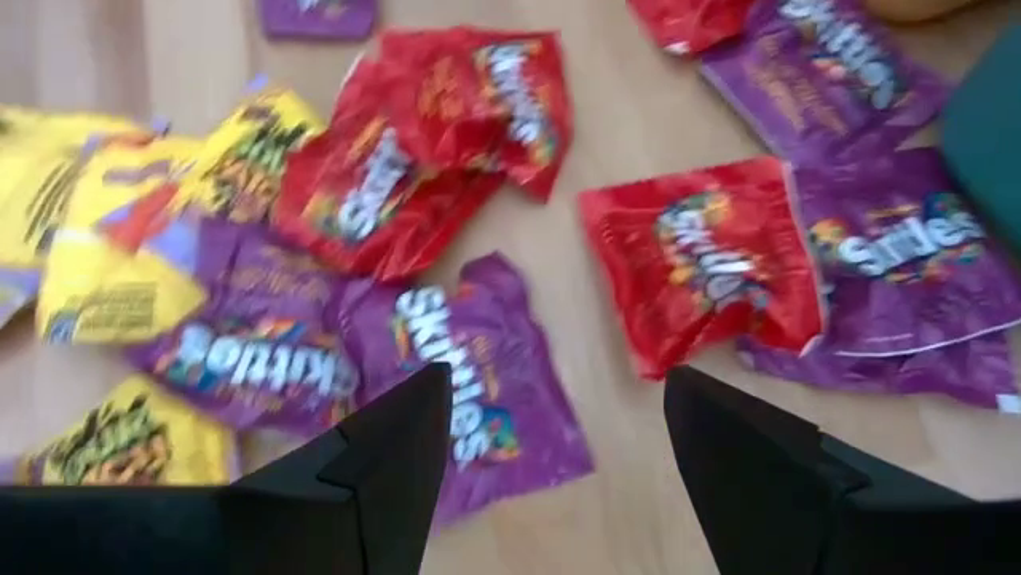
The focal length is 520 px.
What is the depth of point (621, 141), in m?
0.20
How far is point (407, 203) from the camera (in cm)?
17.7
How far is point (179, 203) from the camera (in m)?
0.18
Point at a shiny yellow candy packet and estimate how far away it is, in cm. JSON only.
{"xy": [144, 441], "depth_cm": 15.0}
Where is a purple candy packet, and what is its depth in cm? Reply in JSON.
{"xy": [919, 278], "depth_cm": 16.4}
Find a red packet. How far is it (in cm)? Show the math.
Pixel: (696, 240)
Endpoints: (612, 287), (806, 248)
Size in the image = sqrt((806 - 612)^2 + (287 - 248)^2) = 198 px
Real size: about 6.2 cm
Depth = focal length * real size / size in the image = 520 * 6.2 / 198 = 16.3 cm
